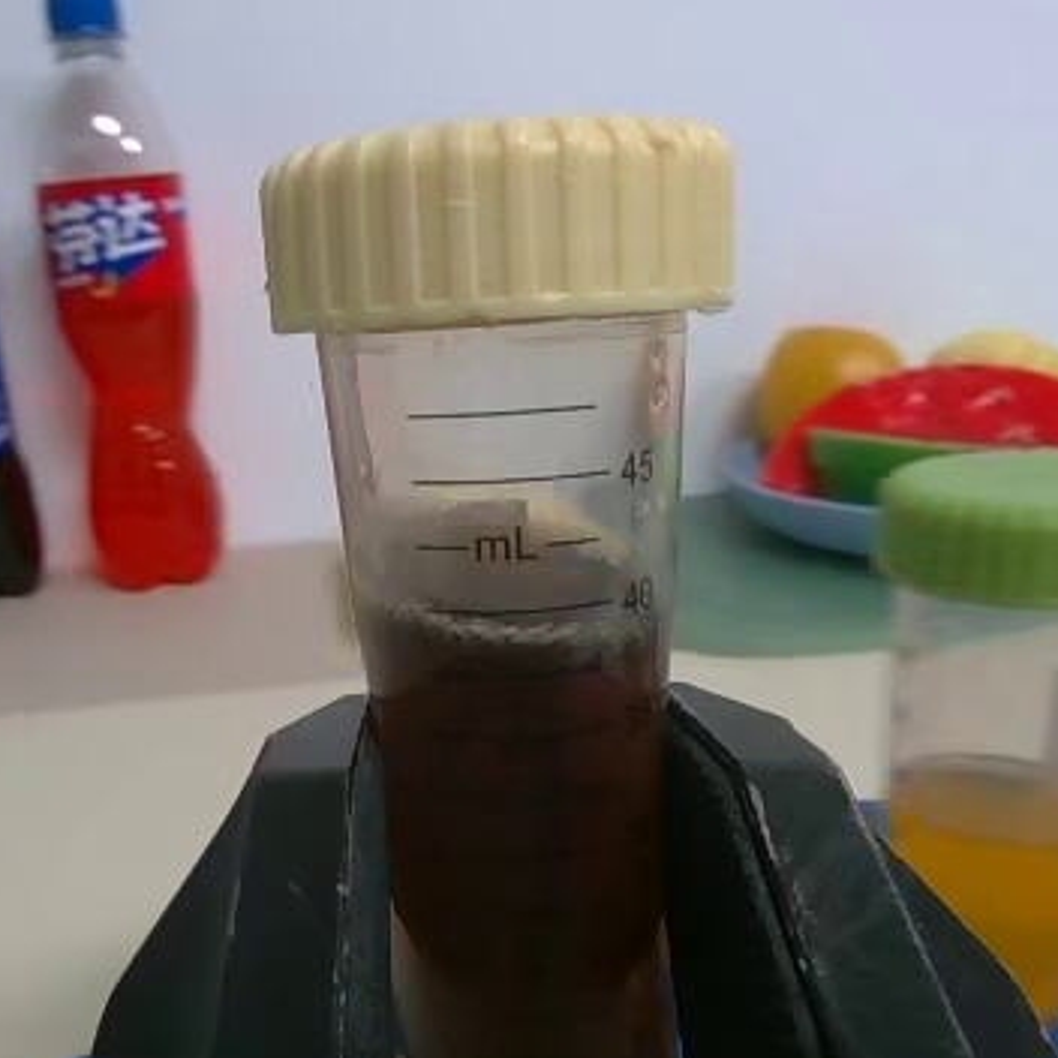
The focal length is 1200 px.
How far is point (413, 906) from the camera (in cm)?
9.5
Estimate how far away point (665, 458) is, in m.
0.087
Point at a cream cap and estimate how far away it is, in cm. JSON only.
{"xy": [464, 223], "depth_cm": 7.4}
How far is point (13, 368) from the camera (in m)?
0.538
